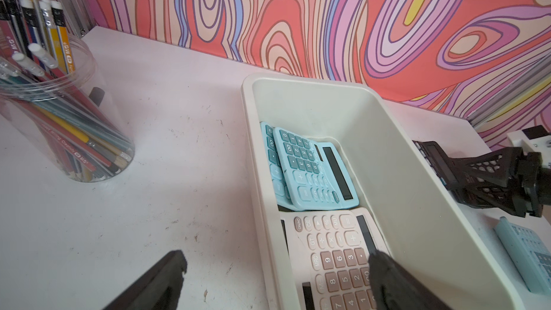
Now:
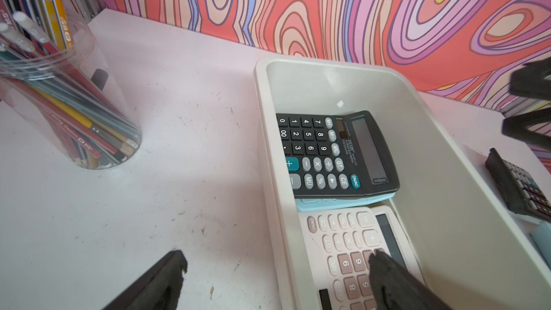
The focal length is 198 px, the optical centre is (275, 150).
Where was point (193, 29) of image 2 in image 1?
[183, 45]
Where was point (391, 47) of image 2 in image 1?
[368, 62]
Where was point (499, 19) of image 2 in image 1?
[458, 40]
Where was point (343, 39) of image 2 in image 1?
[324, 55]
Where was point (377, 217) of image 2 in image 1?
[357, 219]
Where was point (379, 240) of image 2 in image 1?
[359, 240]
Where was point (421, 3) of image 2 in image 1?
[392, 25]
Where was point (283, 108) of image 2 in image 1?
[267, 121]
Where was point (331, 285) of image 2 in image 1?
[313, 279]
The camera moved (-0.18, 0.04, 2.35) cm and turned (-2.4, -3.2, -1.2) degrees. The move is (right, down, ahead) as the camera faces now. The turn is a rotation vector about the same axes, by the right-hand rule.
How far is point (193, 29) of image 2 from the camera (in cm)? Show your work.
In image 1: (183, 45)
Lens distortion: small, but non-square pixels can throw off triangulation
Estimated depth ~ 48.8 cm
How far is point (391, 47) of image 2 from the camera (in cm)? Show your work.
In image 1: (368, 62)
Lens distortion: small, but non-square pixels can throw off triangulation
Estimated depth ~ 51.5 cm
